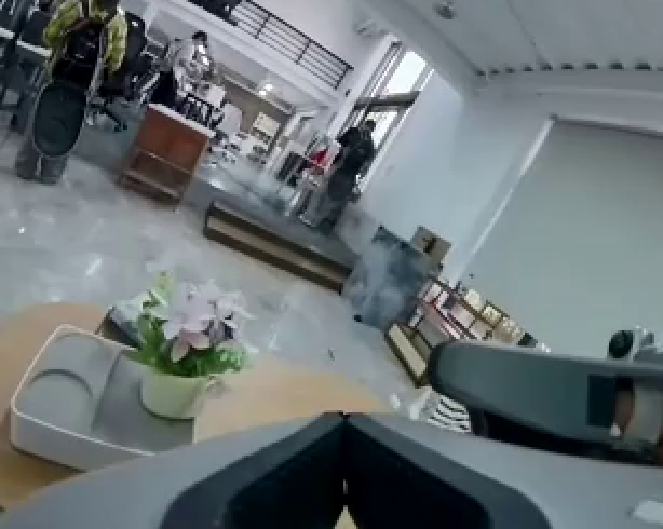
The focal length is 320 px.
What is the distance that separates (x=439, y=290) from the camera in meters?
2.891

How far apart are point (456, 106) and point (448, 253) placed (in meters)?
2.017

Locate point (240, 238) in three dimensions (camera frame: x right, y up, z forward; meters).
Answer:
(-0.825, 0.234, 2.897)

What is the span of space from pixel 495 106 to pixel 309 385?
3554 millimetres

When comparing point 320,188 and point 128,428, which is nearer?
point 128,428

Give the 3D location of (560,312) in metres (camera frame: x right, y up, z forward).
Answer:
(1.687, -0.362, 2.088)

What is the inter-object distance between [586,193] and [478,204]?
0.983 m

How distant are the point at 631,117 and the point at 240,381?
3.051 m

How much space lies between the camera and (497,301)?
257.5cm

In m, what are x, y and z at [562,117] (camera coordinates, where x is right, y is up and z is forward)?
(2.103, 1.338, 2.418)

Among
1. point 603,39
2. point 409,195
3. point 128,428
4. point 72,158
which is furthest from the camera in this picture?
point 409,195

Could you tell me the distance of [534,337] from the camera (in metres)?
2.194

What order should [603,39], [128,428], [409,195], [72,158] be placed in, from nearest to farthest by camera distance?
1. [128,428]
2. [603,39]
3. [72,158]
4. [409,195]

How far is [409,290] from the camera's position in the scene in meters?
2.834

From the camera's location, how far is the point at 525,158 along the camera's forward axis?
8.812 ft

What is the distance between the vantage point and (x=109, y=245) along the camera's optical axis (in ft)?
5.754

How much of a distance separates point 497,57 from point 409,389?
10.816 feet

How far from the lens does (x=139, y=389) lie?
46.6 centimetres

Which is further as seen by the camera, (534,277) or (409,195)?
(409,195)

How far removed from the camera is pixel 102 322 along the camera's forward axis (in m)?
0.596

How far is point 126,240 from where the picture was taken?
190.4cm

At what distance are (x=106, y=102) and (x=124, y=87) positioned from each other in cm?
32.6
